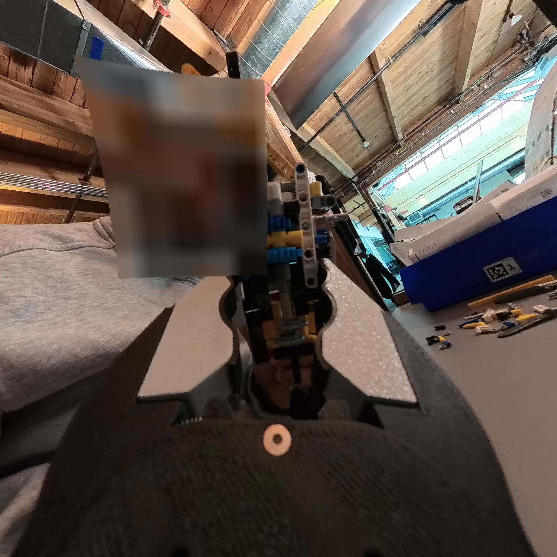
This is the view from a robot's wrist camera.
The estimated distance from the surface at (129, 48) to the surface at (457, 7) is 4.3 meters.
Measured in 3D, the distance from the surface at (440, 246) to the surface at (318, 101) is 2.3 meters.
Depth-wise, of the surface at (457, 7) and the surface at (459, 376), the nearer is the surface at (459, 376).
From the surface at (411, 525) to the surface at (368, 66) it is 4.6 meters.
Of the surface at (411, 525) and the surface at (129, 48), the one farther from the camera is the surface at (129, 48).
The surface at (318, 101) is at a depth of 2.1 meters.
